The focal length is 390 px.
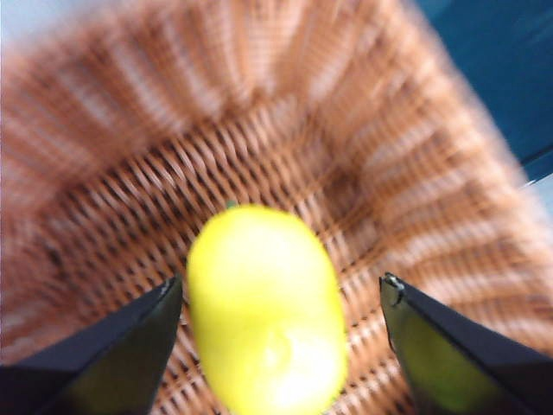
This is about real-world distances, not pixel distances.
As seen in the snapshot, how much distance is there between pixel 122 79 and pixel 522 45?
208 mm

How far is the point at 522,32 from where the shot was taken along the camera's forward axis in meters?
0.217

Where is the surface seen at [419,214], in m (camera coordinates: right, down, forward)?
(0.058, 0.003, 0.167)

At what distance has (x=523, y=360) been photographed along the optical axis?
0.211 ft

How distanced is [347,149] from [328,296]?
0.255 ft

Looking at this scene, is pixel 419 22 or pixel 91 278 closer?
pixel 91 278

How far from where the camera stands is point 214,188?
18.6 centimetres

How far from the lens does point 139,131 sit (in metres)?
0.182

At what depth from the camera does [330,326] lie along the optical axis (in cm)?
12.9

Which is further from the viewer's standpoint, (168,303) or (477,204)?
(477,204)

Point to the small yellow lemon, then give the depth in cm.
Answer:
[266,312], 12.2 cm

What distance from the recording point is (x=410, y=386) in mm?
74

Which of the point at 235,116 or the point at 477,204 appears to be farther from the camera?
the point at 235,116

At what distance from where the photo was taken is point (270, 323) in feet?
0.398

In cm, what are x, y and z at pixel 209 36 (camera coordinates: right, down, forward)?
(-3.0, -7.1, 16.2)

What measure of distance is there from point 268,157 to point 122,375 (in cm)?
14.1

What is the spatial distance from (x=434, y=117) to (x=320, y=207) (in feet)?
0.221

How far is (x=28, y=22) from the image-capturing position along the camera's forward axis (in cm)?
19.7
